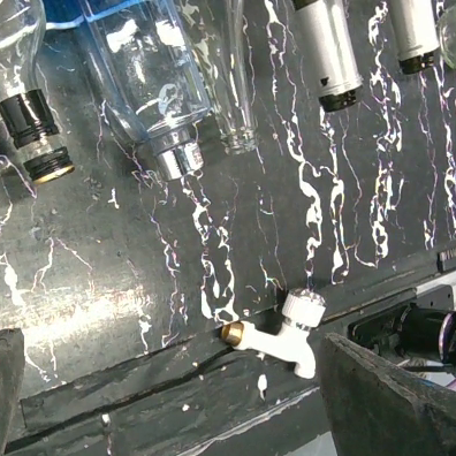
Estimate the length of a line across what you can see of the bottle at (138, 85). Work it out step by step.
Real size ≈ 6.7 cm
Endpoints: (104, 98), (194, 67)
Size in the image = √((194 − 104)² + (98 − 67)²) = 95 px
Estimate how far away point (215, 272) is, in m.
0.454
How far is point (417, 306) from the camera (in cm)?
59.1
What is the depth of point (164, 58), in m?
0.328
